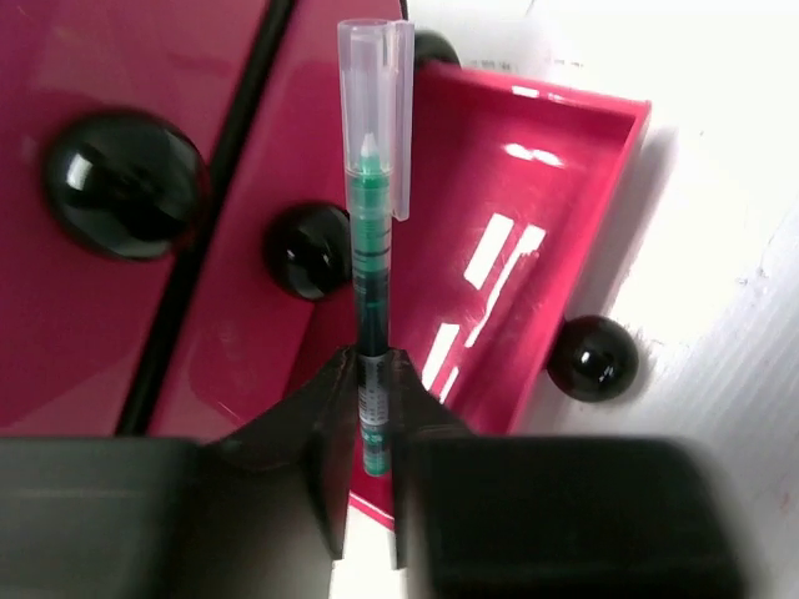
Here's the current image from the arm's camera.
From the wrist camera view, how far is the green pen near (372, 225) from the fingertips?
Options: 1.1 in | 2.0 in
2.0 in
